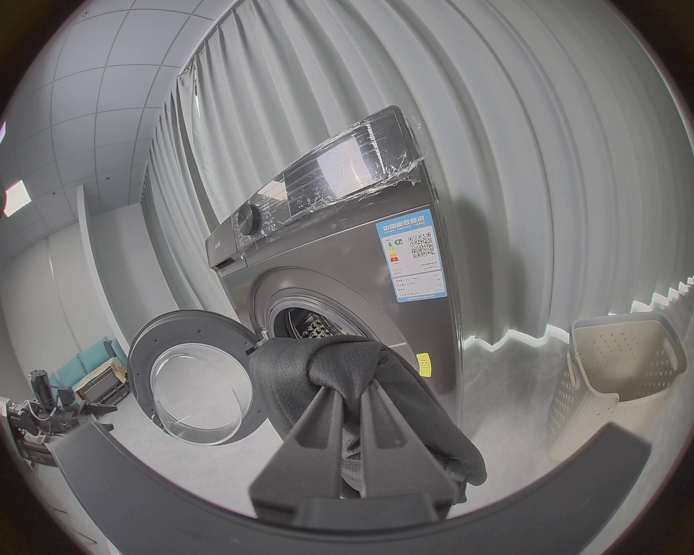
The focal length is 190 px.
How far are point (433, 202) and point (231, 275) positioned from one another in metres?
0.486

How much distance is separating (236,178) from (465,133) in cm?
127.0

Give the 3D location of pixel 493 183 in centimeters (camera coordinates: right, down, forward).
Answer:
(53.5, -34.5, 53.8)

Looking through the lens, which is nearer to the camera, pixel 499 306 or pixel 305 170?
pixel 305 170

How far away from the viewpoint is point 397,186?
7.56 inches

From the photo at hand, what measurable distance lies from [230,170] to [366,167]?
131.1 cm

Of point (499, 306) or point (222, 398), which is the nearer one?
point (222, 398)

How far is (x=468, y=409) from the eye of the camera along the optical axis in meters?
0.524

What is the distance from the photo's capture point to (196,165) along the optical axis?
113.6 centimetres

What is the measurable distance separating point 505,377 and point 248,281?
977 millimetres

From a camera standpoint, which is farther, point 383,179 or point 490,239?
point 490,239

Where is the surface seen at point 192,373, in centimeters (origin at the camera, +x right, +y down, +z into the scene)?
(-42.0, 26.2, 38.2)

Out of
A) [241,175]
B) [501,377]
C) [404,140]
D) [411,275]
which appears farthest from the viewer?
[241,175]

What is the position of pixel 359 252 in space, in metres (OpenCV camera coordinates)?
(0.015, -0.033, 0.249)

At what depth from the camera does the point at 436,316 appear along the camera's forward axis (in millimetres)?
235

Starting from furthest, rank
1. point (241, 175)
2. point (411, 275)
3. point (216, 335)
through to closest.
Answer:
point (241, 175)
point (216, 335)
point (411, 275)

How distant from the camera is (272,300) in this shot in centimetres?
41.4

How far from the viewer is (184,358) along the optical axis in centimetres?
37.1

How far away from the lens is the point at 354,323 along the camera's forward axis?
1.051ft

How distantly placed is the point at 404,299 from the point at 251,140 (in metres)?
1.243

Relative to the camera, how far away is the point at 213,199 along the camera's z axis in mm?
1162

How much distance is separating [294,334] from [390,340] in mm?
349

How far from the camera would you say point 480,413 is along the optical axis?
48.6 cm
